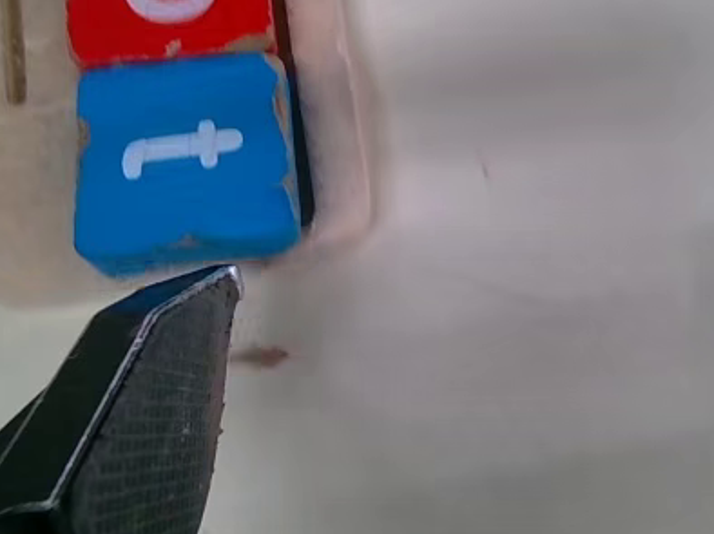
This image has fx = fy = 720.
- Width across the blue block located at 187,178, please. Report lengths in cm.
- Just about 3.1 centimetres.
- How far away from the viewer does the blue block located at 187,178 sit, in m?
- The depth is 0.105 metres.
